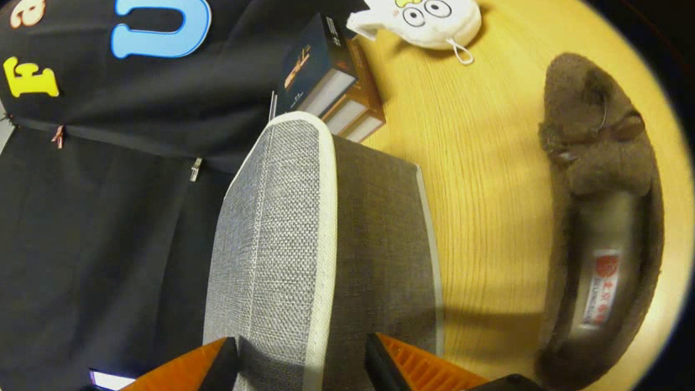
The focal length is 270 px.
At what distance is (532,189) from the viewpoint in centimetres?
19.7

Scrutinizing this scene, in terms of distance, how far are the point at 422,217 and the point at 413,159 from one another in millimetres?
99

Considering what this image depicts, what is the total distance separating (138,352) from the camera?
70.7cm

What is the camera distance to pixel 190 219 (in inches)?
40.05

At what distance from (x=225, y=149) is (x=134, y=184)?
1.438 feet

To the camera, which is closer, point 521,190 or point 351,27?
point 521,190

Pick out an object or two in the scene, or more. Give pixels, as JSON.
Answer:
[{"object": "woven grey storage box", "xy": [303, 268]}]

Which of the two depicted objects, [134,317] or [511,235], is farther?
[134,317]

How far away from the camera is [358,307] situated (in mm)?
169

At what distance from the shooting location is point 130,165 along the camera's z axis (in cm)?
91.9

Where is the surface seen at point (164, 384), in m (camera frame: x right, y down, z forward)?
(-0.069, 0.084, 0.065)

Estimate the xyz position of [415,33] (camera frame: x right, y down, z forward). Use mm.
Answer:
(92, -226, 271)

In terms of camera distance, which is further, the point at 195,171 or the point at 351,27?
the point at 195,171

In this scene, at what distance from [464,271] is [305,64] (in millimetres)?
386

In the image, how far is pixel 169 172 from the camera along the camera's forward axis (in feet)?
3.339

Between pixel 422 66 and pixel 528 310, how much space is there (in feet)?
1.209

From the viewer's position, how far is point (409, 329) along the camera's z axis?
7.58 inches

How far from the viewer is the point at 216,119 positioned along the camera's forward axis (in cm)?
90.8
